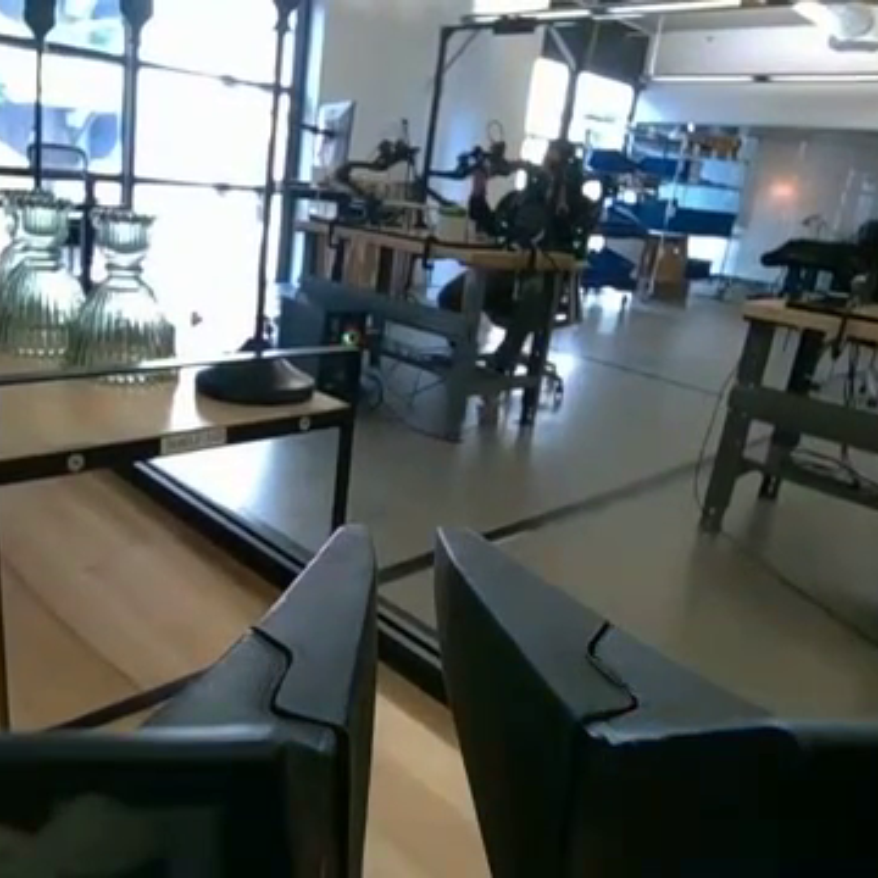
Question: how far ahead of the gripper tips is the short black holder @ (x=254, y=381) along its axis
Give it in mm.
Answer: About 318 mm

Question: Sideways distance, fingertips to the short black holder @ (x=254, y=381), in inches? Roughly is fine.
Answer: Left by 2 in

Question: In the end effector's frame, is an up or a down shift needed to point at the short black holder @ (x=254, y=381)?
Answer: Down

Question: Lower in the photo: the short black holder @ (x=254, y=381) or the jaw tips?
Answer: The jaw tips

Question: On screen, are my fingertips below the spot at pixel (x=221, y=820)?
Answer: No

